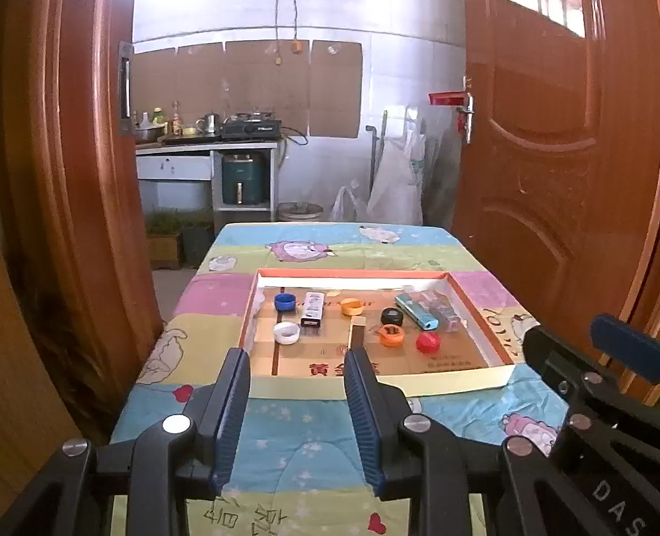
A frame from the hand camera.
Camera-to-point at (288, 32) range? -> The point at (288, 32) is at a depth of 1.85 m.
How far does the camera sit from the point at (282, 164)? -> From where the picture was taken, the point at (282, 164) is about 2.14 m away.
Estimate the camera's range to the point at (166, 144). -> Along the camera's viewing axis, the point at (166, 144) is 1.62 m out.
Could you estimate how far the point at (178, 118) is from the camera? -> From where the picture was taken, the point at (178, 118) is about 2.00 m away.
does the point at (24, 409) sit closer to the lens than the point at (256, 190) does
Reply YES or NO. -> YES.
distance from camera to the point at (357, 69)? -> Judging by eye, the point at (357, 69) is 2.00 m from the camera.
